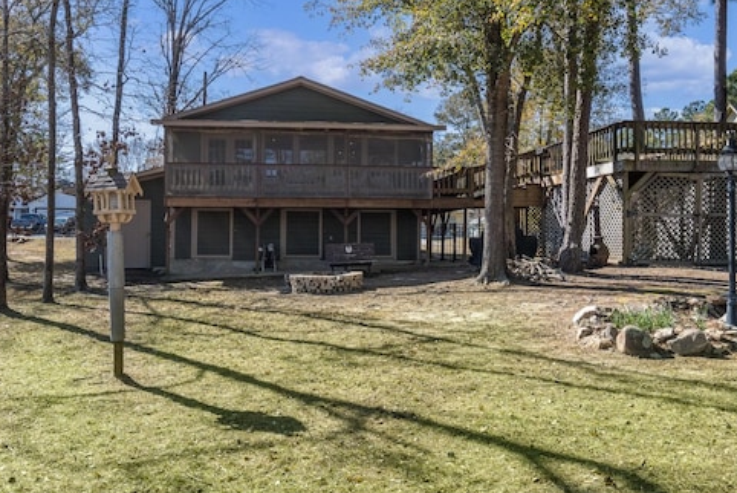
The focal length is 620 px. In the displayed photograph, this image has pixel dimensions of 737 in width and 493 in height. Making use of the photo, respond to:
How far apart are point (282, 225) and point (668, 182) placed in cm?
1063

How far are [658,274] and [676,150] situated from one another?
3.96 m

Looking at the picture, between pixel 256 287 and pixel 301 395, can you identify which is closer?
pixel 301 395

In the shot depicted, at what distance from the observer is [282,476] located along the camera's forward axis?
4.01 meters

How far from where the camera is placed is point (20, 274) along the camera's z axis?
17.8 meters

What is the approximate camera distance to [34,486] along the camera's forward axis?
12.6ft

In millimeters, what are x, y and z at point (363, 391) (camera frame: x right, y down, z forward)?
(-56, 1380, 5998)

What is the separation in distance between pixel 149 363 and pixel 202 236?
1124cm

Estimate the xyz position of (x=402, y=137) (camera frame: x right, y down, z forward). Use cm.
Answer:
(104, -336, 1902)

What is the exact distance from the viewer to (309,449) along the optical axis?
4.49 m

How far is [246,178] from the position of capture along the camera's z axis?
1705 cm

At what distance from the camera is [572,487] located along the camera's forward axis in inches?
152

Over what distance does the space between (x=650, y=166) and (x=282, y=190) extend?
9.55 metres

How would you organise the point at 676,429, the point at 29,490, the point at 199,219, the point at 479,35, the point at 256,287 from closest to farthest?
the point at 29,490, the point at 676,429, the point at 479,35, the point at 256,287, the point at 199,219

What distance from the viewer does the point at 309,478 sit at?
13.1 ft

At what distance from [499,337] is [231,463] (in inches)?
197

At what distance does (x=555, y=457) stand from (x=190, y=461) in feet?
8.16

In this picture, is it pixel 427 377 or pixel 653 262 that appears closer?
pixel 427 377

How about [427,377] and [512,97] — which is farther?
[512,97]

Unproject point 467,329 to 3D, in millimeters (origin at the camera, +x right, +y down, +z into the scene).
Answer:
(1408, 1191, 9027)

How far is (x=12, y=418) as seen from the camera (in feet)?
16.9

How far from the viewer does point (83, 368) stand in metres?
6.96

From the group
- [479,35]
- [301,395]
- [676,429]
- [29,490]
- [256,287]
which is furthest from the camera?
[256,287]
